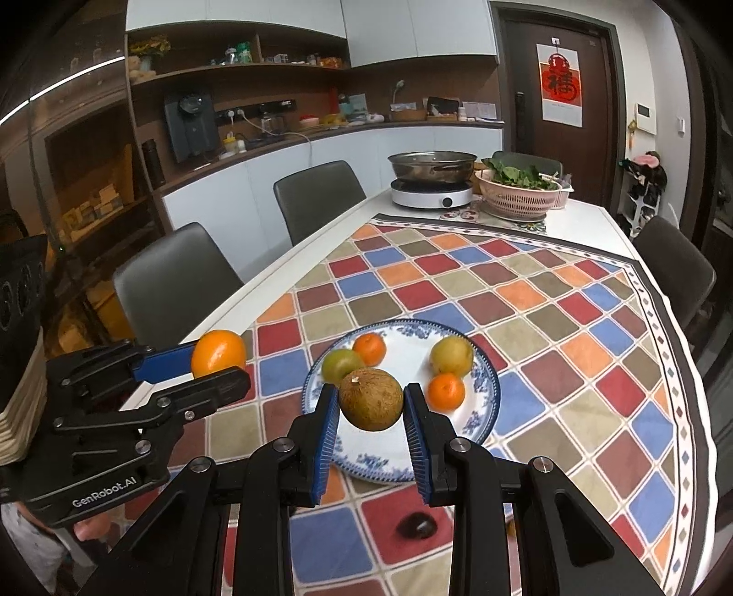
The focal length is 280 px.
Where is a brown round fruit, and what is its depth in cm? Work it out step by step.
Position in the image: (370, 396)
Opposite edges: (338, 398), (402, 401)
Size in the image = √((402 − 338)² + (401 − 398)²) = 64 px
True size ≈ 2.5 cm
Depth = focal length × true size ÷ size in the image = 280 × 2.5 ÷ 64 = 10.9 cm
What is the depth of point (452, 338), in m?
0.294
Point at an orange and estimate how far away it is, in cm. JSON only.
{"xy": [220, 348], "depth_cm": 13.0}
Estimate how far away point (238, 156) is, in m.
0.903
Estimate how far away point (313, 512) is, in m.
0.208
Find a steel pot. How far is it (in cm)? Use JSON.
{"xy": [429, 166], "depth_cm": 64.1}
